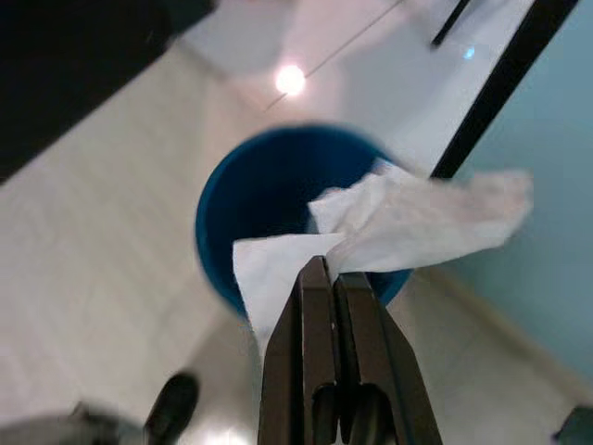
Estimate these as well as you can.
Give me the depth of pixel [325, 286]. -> 3.4 in
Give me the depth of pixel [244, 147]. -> 20.0 in
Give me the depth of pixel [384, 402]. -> 2.5 in
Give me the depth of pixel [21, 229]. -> 33.3 in
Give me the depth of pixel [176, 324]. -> 28.8 in
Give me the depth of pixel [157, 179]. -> 33.8 in
